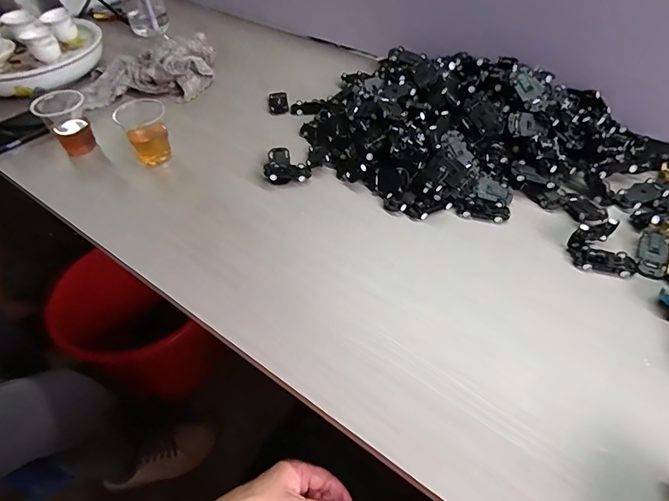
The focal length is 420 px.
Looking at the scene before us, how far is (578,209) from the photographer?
0.53m

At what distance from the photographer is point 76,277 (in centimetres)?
92.2

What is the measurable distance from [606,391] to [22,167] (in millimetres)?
793

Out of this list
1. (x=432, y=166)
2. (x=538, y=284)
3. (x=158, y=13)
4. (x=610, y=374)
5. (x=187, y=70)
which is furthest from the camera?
(x=158, y=13)

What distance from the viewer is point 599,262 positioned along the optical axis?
474mm

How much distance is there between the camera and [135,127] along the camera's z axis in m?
0.59

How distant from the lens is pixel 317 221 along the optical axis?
557 mm

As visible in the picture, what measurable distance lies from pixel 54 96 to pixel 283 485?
24.10 inches

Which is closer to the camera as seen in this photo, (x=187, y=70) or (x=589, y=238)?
(x=589, y=238)

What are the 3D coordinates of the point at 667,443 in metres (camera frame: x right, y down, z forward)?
(0.280, 0.162, 0.357)

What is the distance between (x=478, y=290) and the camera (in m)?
0.49

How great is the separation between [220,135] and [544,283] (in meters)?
0.49

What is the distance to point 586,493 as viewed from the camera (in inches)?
14.06

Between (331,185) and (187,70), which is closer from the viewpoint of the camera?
(331,185)

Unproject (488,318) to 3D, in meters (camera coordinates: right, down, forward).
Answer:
(0.171, 0.075, 0.471)

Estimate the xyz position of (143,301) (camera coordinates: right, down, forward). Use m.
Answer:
(-0.447, 0.120, 0.993)

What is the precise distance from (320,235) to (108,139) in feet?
1.24

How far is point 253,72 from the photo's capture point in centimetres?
75.1

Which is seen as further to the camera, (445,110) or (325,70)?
(325,70)

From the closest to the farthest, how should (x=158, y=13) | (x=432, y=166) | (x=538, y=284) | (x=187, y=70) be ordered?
(x=538, y=284) < (x=432, y=166) < (x=187, y=70) < (x=158, y=13)

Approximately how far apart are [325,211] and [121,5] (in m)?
0.80

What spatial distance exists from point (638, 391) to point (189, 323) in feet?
2.53

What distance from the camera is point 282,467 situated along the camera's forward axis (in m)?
0.41
